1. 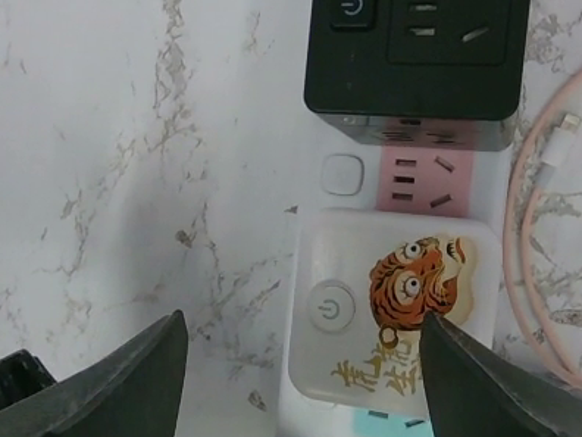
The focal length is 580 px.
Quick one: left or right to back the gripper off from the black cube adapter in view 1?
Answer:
left
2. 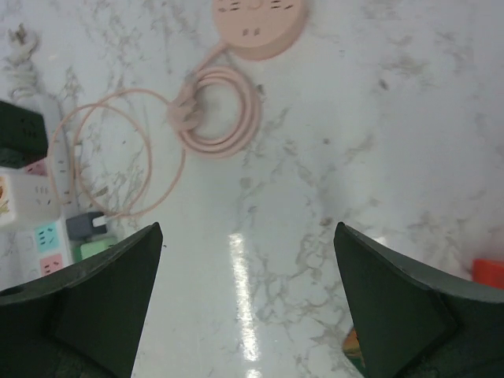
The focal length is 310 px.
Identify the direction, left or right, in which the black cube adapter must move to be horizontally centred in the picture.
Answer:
right
